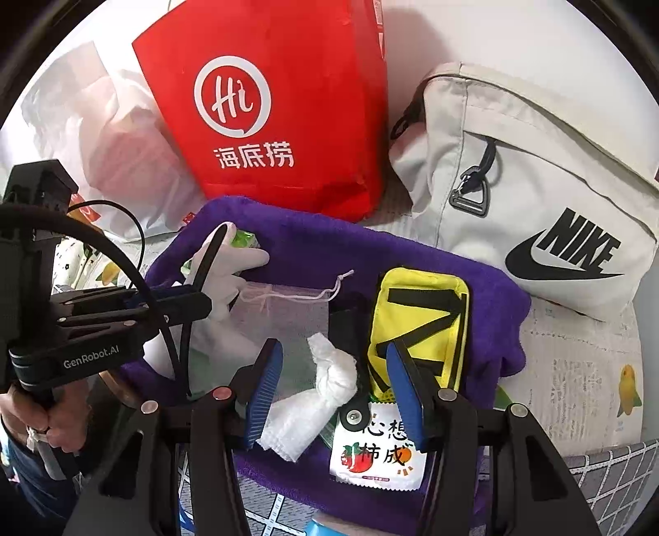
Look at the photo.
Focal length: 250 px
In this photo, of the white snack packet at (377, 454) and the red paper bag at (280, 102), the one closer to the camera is the white snack packet.
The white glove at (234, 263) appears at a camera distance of 21.0 centimetres.
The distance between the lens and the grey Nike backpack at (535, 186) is 13.5 centimetres.
